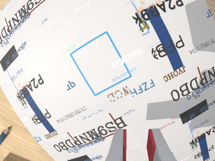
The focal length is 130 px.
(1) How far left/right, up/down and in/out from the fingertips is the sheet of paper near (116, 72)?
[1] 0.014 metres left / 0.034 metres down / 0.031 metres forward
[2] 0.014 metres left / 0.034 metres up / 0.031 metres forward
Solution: 2
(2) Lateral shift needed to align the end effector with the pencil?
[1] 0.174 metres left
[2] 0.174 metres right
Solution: 1
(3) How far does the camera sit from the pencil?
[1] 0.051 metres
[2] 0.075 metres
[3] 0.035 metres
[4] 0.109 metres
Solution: 4
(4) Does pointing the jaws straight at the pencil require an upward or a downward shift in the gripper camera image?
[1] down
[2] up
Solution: 1
